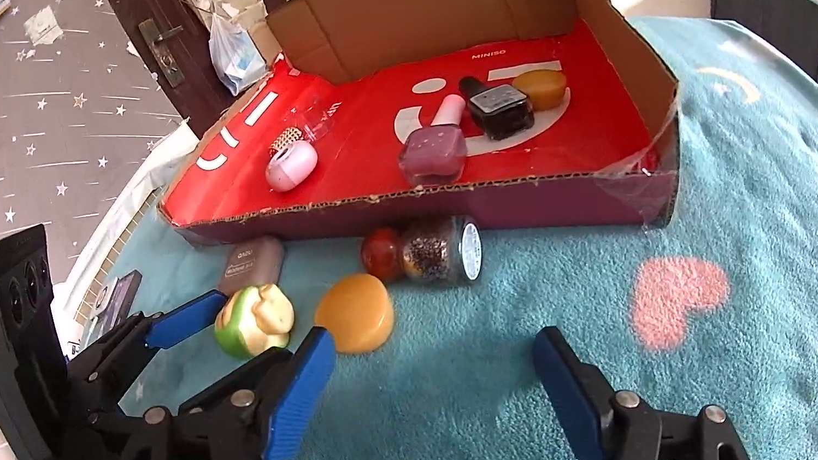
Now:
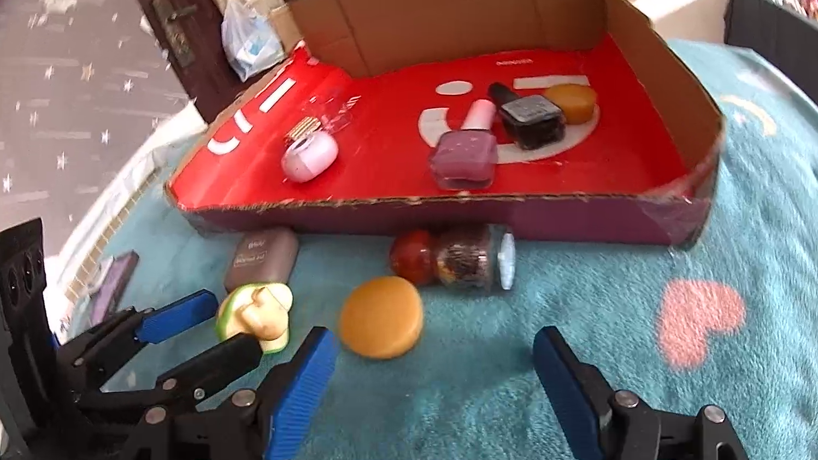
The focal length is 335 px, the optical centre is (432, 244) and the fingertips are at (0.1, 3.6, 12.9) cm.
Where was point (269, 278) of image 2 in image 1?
[259, 284]
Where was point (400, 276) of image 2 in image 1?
[370, 273]
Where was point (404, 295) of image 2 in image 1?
[373, 291]
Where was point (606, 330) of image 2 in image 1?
[575, 315]
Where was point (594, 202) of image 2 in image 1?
[547, 184]
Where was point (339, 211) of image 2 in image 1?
[309, 215]
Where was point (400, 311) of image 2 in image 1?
[370, 306]
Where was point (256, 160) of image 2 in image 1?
[242, 173]
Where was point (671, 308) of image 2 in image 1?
[646, 288]
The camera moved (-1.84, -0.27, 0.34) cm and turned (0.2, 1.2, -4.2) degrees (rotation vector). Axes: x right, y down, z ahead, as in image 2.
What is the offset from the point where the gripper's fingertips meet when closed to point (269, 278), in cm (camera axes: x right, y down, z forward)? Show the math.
Match in image 1: (259, 284)
Lens distortion: too large to triangulate
Depth by eye ≈ 17.3 cm
Right of the camera ≈ -9.2 cm
Down from the camera ≈ 1.9 cm
From the fingertips = (right, down, depth) - fingertips = (-9.2, 1.9, 17.3) - (0.1, 3.6, 12.9) = (-9.3, -1.7, 4.4) cm
Would closing now pinch that exact spot? no
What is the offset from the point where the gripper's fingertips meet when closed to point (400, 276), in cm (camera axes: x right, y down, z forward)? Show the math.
Match in image 1: (370, 273)
Lens distortion: small
Corrected for the turn = (370, 273) rotated by (-0.2, -1.2, 4.2) degrees = (361, 269)
Disparity in x = 361 - 400 = -39 px
Pixels from centre = 361 - 432 = -71 px
Depth = (focal length * move right - pixels from centre * move ahead) / disparity = (335 * (-1.84) - (-71) * 0.34) / (-39) = (-616.4 - (-24.14)) / (-39) = -592.26 / (-39) = 15.2 cm
Right of the camera = (x - centre x) * depth / focal length = (400 - 432) * 15.2 / 335 = -1.5 cm
Down from the camera = (y - centre y) * depth / focal length = (276 - 244) * 15.2 / 335 = 1.5 cm
From the fingertips = (right, down, depth) - fingertips = (-1.5, 1.5, 15.2) - (0.1, 3.6, 12.9) = (-1.6, -2.1, 2.3) cm
Would closing now pinch that exact spot? no
